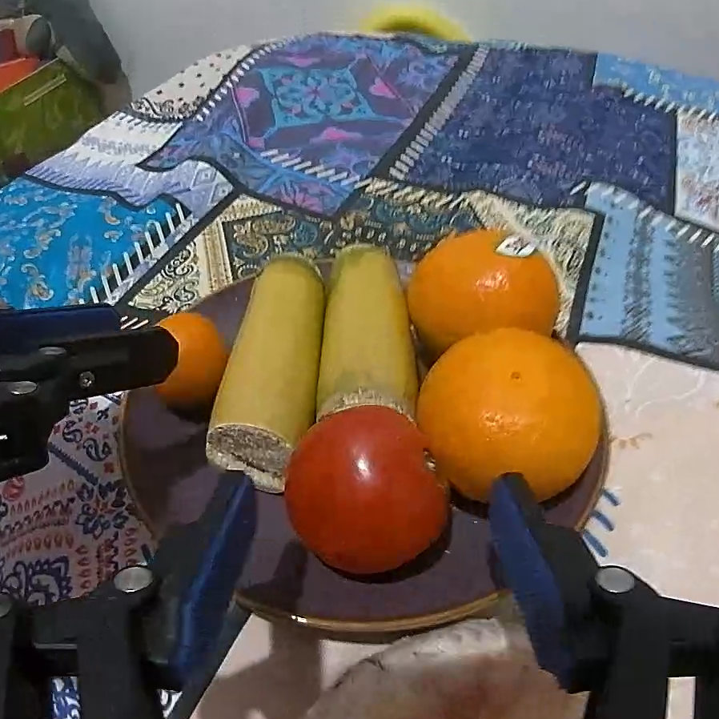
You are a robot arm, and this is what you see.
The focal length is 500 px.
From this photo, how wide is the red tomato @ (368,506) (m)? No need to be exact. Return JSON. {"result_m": 0.04}
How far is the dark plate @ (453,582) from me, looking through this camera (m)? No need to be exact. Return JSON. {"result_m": 0.14}
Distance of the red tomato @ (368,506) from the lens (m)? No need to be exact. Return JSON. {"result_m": 0.13}
